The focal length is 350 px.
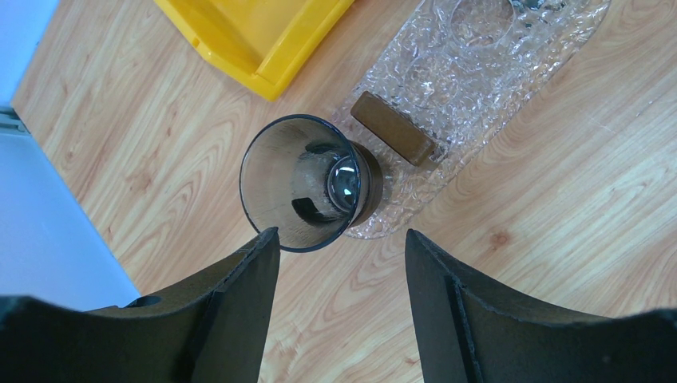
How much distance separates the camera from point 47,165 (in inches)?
20.99

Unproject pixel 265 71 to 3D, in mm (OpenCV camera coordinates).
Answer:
(-68, -105, 293)

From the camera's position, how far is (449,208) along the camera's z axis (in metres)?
0.284

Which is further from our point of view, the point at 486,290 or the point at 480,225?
the point at 480,225

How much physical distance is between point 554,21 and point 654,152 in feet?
0.376

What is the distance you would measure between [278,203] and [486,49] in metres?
0.198

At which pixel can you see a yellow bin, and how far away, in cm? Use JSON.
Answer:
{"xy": [256, 33], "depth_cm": 34.4}

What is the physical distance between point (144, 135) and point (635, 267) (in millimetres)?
490

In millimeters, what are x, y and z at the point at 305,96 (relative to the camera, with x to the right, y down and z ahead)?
(-38, -94, 329)

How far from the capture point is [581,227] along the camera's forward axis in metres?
0.250

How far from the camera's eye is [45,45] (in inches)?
18.54

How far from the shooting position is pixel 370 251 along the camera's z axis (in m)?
0.310

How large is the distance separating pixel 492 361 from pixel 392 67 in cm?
26.9

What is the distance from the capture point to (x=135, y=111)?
41.3cm

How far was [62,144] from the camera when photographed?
0.465 metres

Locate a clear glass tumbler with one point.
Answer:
(303,183)

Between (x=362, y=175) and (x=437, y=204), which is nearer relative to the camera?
(x=362, y=175)

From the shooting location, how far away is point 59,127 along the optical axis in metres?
0.467

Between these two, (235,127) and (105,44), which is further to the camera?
(105,44)
